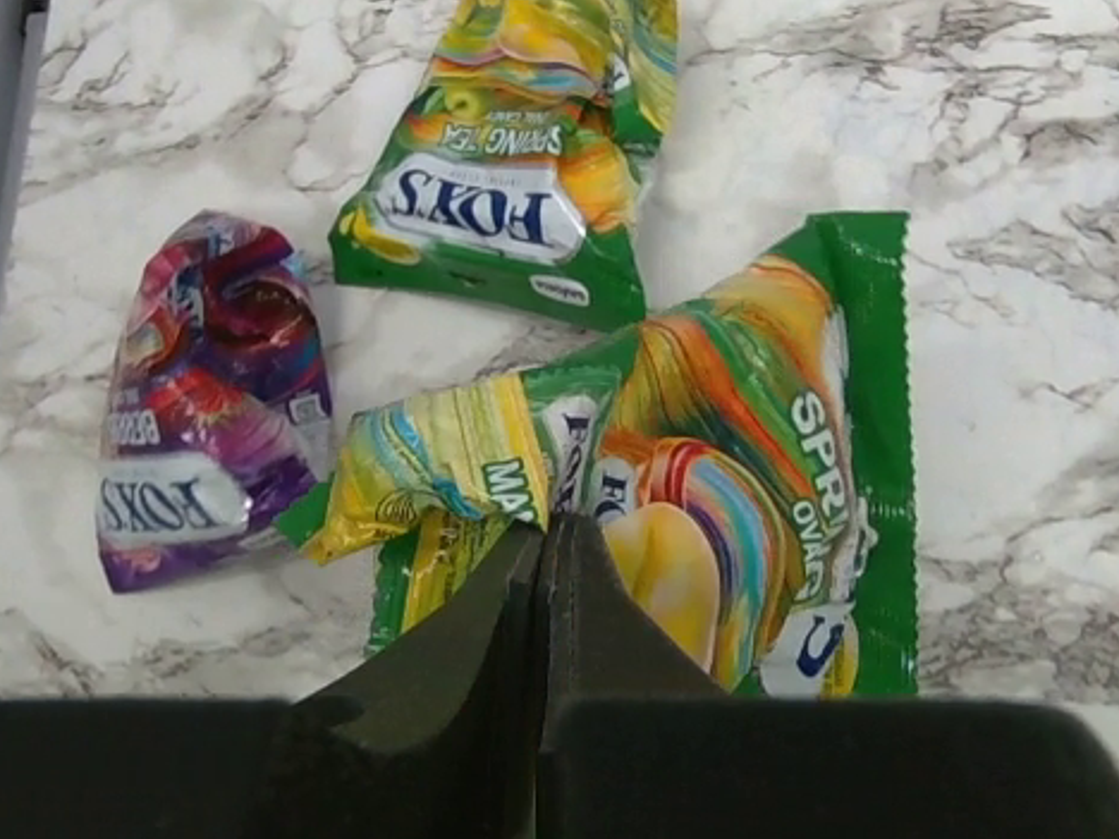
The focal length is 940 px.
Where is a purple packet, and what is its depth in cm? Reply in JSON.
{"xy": [204, 395], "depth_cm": 29.4}
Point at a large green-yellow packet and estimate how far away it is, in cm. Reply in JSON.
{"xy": [756, 479], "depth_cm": 17.2}
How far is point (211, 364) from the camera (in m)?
0.30
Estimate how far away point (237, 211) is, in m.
0.40
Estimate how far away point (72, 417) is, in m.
0.39
